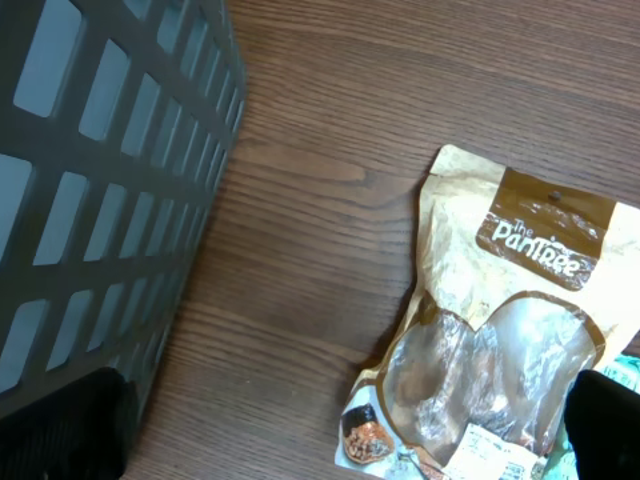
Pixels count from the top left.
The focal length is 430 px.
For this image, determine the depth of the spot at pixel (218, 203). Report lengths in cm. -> About 31.4 centimetres.
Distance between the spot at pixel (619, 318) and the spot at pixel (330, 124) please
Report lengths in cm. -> About 23.2 centimetres.
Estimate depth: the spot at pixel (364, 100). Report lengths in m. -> About 0.307 metres.
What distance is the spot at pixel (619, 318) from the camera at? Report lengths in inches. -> About 10.6 inches.
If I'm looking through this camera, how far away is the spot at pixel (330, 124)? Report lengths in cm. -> About 30.9 centimetres.
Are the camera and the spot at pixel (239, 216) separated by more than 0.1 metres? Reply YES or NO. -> YES.
